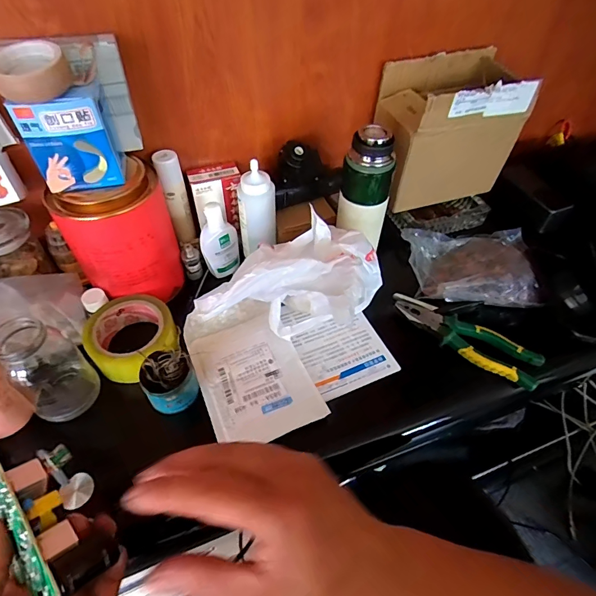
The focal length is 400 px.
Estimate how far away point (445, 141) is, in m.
0.559
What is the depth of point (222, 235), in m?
0.553
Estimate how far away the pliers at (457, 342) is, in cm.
53.1
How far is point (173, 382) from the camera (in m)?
0.425
